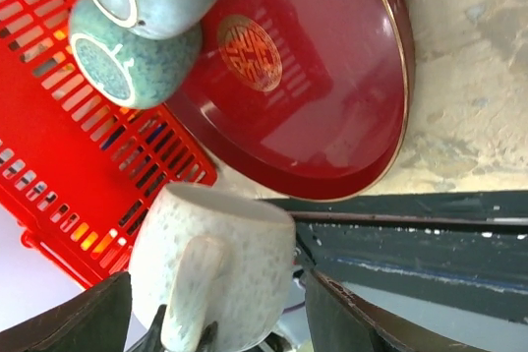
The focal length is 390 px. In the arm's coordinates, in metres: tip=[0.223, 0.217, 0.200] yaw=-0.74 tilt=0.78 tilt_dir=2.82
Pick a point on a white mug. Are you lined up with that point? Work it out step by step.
White mug: pixel (211, 257)
Going straight down, the gripper lands at: (459, 22)
Gap right in the picture ≈ -0.010 m
Gap up in the picture ≈ -0.007 m
Picture right, in the arm's axes = (cos(yaw), sin(yaw)) = (cos(-0.74), sin(-0.74)) = (0.738, -0.674)
Picture up, in the arm's axes = (-sin(yaw), cos(yaw)) = (0.674, 0.738)
Move = gap right · picture right + gap up · picture up = -0.010 · (0.738, -0.674) + (-0.007) · (0.674, 0.738) = (-0.012, 0.002) m
Goal = tip + move = (0.223, 0.217) + (-0.012, 0.002) = (0.211, 0.219) m
Length of the move = √((-0.012)² + 0.002²) = 0.012 m
Lined up (within 0.02 m)? 0.012 < 0.02, so yes
